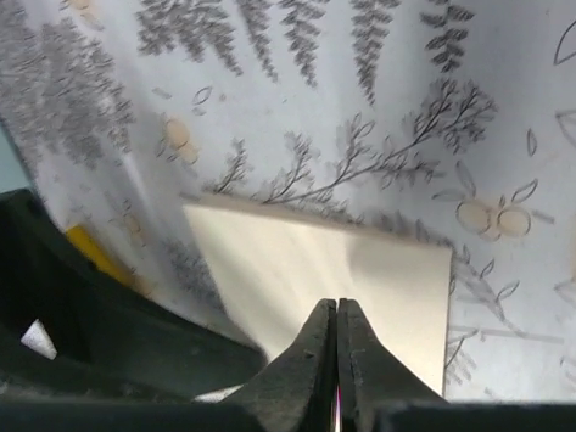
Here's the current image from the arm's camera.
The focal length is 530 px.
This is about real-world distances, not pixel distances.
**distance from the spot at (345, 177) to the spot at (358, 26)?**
Approximately 4.3 cm.

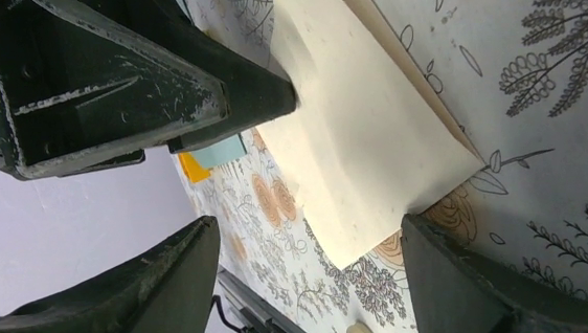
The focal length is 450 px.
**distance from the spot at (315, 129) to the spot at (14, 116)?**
Approximately 11.2 cm.

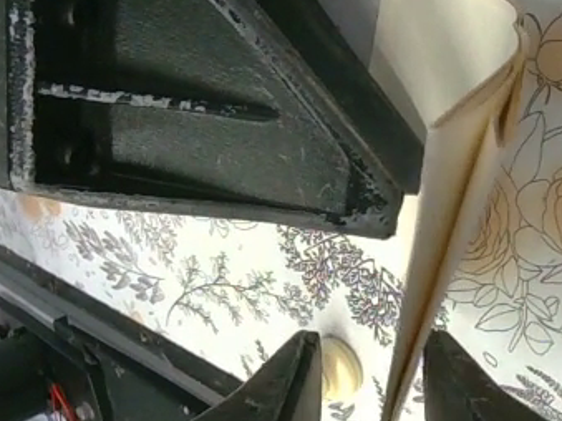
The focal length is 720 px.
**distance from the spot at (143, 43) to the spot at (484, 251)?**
Approximately 10.5 cm.

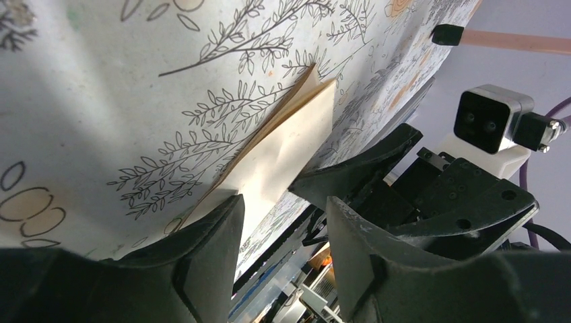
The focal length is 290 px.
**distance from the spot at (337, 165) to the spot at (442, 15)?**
Approximately 19.5 cm.

